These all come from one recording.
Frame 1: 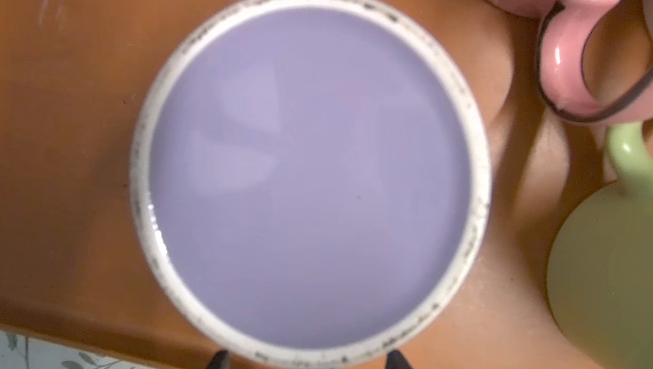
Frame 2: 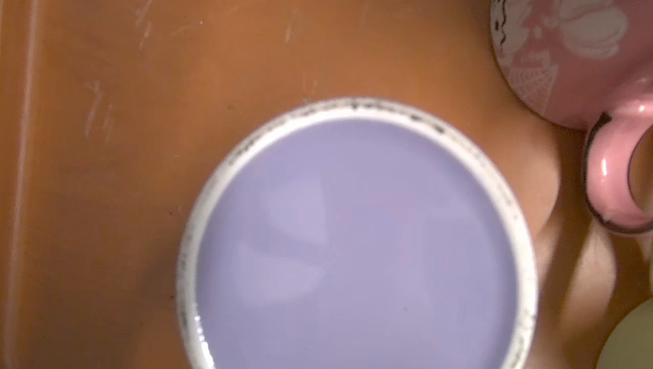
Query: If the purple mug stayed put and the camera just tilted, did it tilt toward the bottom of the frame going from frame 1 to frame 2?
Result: no
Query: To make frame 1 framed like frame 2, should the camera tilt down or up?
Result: up
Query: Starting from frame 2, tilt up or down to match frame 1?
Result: down
